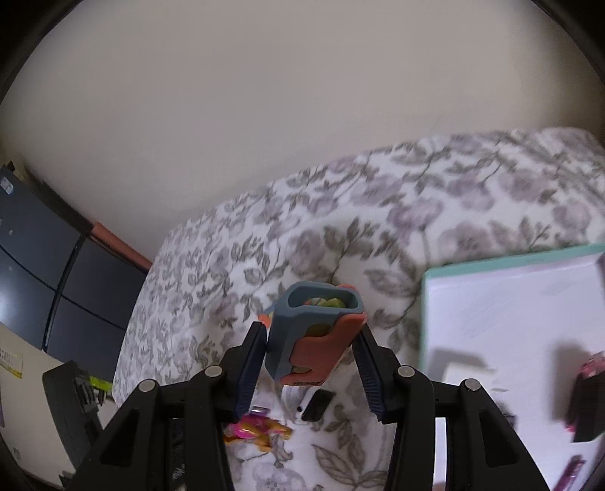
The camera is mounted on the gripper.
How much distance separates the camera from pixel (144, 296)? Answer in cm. 64.7 centimetres
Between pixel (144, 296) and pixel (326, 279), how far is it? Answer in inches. 27.2 inches
